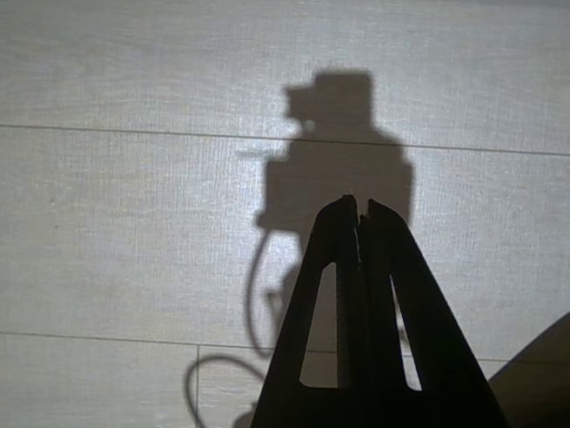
Along the camera's viewing axis, the spot at pixel x=549, y=113 is 505 mm out.
The distance from the camera to the spot at pixel x=527, y=28 is 499 mm.
The spot at pixel x=490, y=245 has a depth from the camera of 520 mm.
Relative to the camera, the spot at pixel x=356, y=157 sits at a depth of 519 mm.
The spot at pixel x=391, y=152 appears at a camera distance of 516 mm.
